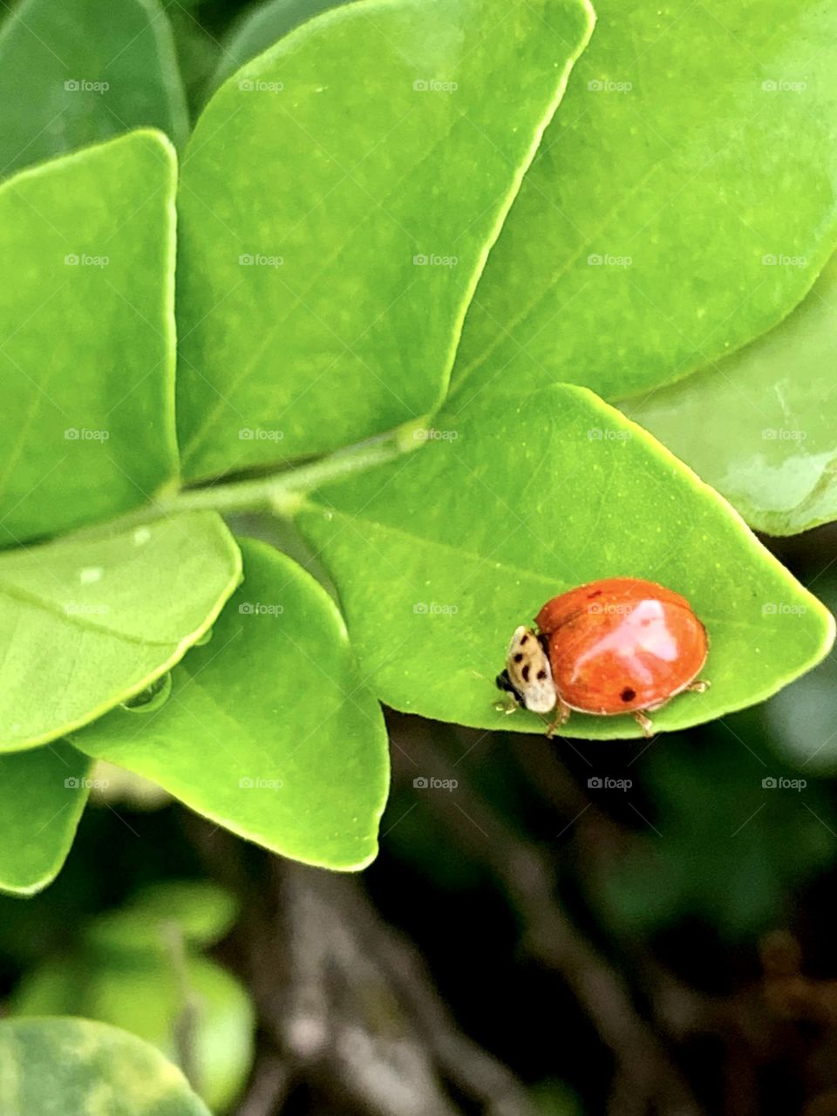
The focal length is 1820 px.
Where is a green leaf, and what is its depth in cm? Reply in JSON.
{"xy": [268, 724], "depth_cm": 5.9}
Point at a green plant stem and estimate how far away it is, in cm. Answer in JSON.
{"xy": [267, 490], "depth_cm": 6.3}
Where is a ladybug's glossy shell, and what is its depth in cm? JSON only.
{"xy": [622, 644], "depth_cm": 6.9}
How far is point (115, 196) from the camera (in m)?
0.056
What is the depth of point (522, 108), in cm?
5.6
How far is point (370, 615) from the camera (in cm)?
6.1
